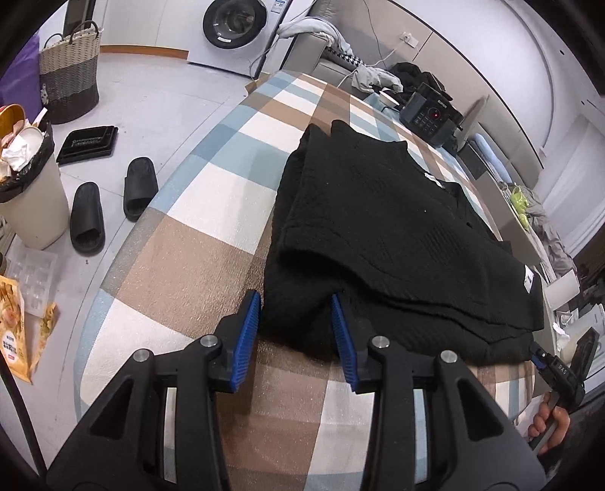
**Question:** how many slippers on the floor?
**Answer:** two

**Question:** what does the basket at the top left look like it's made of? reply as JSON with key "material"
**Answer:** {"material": "woven wicker"}

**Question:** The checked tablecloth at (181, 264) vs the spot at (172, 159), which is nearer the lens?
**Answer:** the checked tablecloth at (181, 264)

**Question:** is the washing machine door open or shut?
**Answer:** shut

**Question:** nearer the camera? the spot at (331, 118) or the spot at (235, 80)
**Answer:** the spot at (331, 118)

